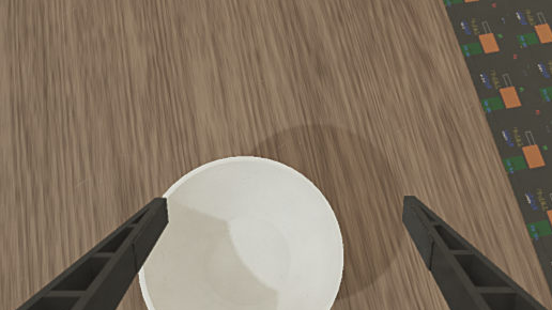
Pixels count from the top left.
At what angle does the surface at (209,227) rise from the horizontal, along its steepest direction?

53 degrees

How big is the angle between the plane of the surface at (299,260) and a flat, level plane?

53 degrees

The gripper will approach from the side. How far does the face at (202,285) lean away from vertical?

38 degrees

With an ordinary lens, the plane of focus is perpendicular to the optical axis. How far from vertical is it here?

72 degrees

